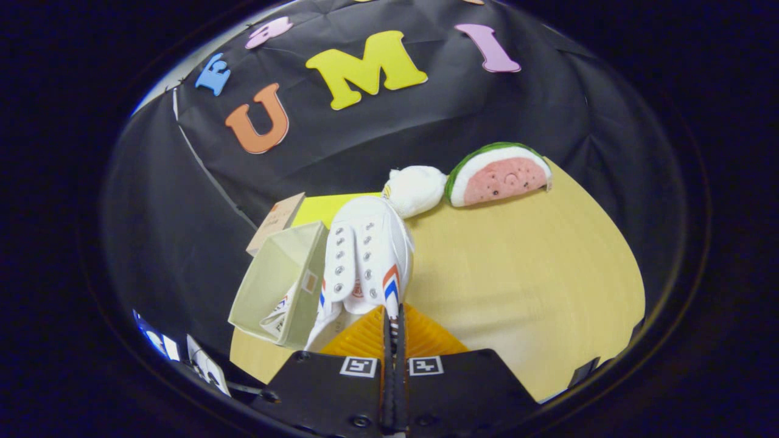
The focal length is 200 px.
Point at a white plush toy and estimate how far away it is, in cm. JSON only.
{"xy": [412, 192], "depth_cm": 48.1}
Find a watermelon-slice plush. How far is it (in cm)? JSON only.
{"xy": [504, 171], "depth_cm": 40.4}
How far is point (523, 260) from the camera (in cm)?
33.4
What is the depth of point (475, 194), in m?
0.455
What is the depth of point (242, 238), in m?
0.775
